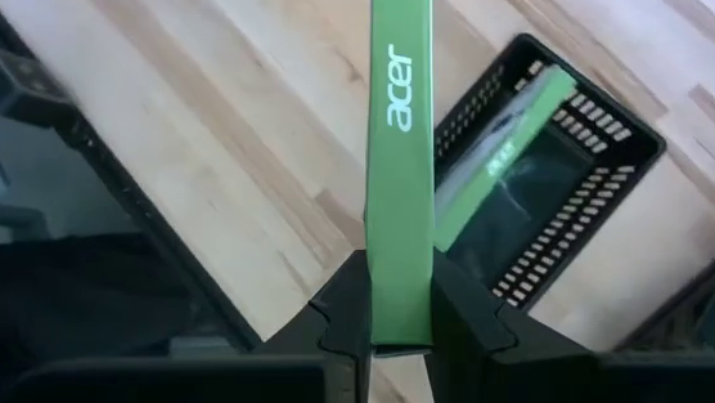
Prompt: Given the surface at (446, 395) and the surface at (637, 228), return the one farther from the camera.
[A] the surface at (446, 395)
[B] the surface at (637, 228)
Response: B

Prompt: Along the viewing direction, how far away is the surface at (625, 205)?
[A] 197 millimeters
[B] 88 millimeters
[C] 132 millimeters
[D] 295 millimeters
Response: D

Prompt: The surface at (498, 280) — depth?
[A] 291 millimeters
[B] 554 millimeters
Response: A

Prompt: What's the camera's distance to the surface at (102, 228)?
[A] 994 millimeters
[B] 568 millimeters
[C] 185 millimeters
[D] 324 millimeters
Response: D

